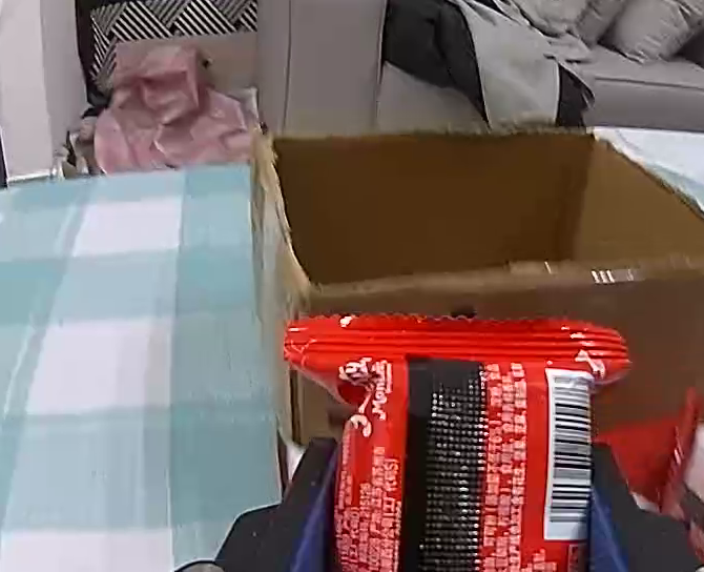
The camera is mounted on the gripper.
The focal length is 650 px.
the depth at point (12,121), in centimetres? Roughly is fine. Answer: 147 cm or so.
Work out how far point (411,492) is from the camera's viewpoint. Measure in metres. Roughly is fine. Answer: The depth is 0.10 m.
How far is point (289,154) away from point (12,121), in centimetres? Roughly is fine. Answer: About 146 cm apart.
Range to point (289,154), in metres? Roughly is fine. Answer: I'd say 0.35 m.
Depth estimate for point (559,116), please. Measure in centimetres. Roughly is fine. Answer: Somewhere near 152 cm.
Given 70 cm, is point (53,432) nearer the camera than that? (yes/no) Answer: yes
